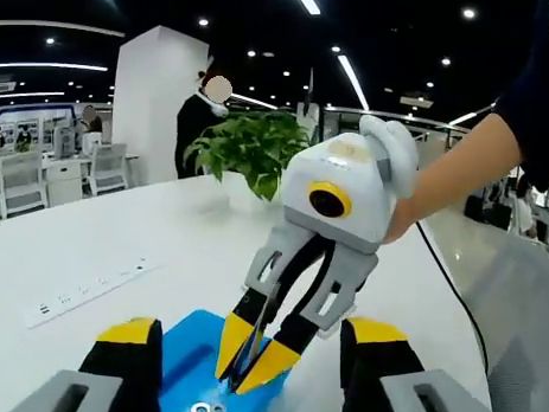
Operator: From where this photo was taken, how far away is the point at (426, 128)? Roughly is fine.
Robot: Approximately 503 centimeters.
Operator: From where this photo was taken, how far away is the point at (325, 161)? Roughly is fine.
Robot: Approximately 13 centimeters.
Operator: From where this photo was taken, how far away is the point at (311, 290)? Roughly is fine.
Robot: Approximately 16 centimeters.
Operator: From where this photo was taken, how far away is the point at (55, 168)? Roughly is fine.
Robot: Approximately 164 centimeters.
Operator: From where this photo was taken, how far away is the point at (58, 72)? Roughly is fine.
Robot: Approximately 306 centimeters.
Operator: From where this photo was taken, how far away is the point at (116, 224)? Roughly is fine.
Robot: Approximately 57 centimeters.
